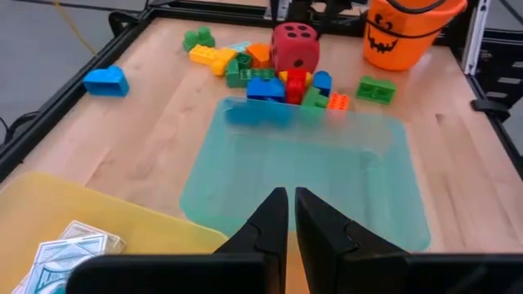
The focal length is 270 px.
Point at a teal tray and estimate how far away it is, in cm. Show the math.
Position in the image: (328, 176)
Opposite edges: (195, 164), (417, 181)
Span in the image = √((417 - 195)² + (181 - 164)²) = 223 px
Physical span ≈ 28.4 cm
Depth = focal length × physical span / span in the image = 270 × 28.4 / 223 = 34.4 cm
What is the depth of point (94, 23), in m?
2.385
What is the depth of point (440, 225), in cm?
33.2
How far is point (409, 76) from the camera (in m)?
0.532
